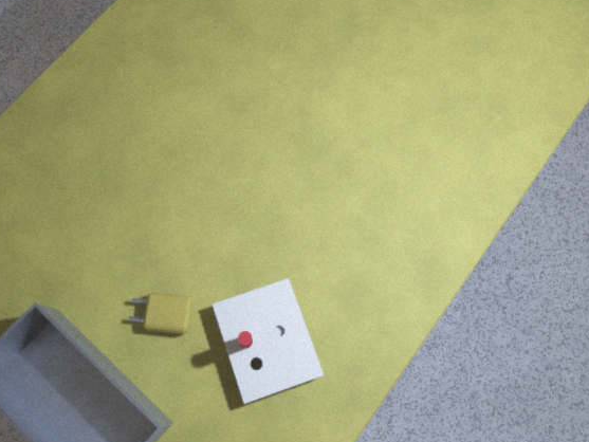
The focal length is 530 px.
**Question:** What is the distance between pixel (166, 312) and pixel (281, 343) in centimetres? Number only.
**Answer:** 12

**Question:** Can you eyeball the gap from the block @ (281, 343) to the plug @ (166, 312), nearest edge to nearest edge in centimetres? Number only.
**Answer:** 2

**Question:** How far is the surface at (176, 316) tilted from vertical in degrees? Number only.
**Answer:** 90

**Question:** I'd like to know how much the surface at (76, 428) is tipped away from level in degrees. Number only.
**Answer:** 0

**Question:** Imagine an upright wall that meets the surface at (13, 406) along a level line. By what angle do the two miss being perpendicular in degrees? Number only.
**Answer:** 90

